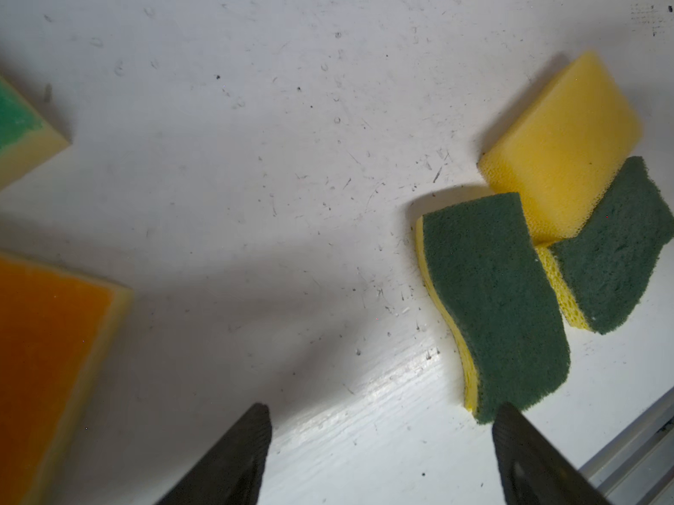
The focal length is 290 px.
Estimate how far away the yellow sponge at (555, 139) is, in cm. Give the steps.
True size ≈ 7.4 cm
Edges: (524, 111), (607, 187)
Size in the image = √((607 − 524)² + (187 − 111)²) = 113 px
Depth = focal length × true size ÷ size in the image = 290 × 7.4 ÷ 113 = 19.0 cm
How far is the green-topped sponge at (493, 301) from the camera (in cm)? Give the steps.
True size ≈ 11.1 cm
Edges: (461, 203), (528, 406)
Size in the image = √((528 − 461)² + (406 − 203)²) = 214 px
Depth = focal length × true size ÷ size in the image = 290 × 11.1 ÷ 214 = 15.0 cm
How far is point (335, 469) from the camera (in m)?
0.148
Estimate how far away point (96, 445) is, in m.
0.120
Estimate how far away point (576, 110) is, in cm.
18.6
